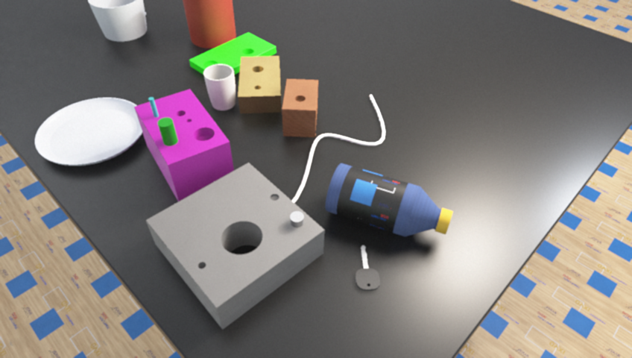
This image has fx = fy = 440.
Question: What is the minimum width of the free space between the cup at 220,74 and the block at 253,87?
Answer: 0.6 cm

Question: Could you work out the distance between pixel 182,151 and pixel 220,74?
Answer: 22.4 cm

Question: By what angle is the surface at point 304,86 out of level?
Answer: 0°

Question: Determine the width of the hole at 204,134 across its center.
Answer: 2.8 cm

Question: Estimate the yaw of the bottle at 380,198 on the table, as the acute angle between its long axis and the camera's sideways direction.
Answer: 22°

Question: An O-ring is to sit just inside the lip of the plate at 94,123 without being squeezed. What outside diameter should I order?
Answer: 15.4 cm

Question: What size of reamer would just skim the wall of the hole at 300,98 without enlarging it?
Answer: 1.6 cm

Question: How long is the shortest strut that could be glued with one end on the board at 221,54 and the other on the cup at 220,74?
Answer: 4.1 cm

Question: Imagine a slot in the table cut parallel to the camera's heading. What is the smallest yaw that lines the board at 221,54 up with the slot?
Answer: 41°

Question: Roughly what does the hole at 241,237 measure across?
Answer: 4.7 cm

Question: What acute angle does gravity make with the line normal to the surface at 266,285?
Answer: 90°

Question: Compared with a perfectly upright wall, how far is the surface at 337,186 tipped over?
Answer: 53°

